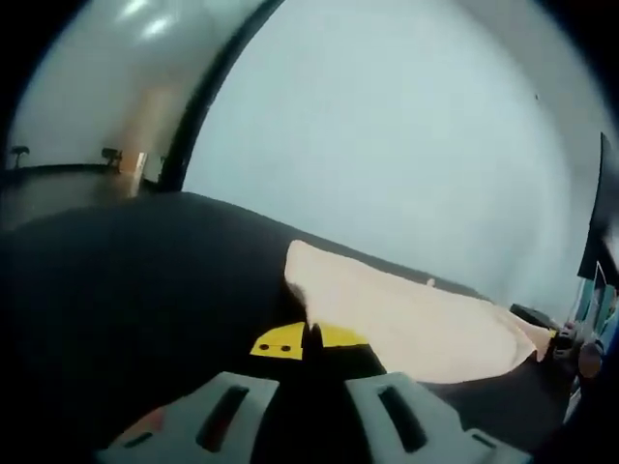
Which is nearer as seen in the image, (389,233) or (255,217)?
(255,217)

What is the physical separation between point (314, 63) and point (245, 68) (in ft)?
0.732

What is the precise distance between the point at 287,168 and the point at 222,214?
0.230 meters

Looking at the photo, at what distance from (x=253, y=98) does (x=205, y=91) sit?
0.161 meters

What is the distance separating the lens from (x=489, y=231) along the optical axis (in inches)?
26.43

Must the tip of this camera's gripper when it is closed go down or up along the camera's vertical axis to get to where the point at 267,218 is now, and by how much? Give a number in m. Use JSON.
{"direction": "up", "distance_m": 0.086}

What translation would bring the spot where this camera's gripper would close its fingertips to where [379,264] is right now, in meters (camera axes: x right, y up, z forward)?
(0.191, -0.045, 0.447)

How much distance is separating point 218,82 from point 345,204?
0.565 m

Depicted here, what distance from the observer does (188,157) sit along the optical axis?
510mm

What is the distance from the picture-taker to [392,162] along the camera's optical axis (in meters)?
0.577

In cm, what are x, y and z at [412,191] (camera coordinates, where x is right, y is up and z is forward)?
(31.5, 12.8, 60.2)

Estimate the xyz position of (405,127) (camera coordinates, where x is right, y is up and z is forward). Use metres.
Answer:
(0.294, 0.338, 0.554)

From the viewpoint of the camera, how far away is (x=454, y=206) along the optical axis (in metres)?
0.627

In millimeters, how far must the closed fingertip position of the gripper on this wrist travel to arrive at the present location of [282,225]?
441

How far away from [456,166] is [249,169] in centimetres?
71.8

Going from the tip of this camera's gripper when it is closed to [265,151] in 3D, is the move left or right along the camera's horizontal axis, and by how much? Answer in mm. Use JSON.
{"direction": "left", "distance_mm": 139}

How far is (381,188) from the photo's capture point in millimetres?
592

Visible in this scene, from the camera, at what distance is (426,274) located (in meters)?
0.673

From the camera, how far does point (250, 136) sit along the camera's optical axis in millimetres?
528

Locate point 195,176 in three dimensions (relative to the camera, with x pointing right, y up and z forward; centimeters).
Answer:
(-36.5, 16.9, 53.6)

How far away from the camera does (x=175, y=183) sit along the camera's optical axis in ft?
1.691

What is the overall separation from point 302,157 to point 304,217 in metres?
0.177

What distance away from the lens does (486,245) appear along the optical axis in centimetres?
68.4

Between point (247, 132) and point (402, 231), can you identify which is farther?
point (402, 231)
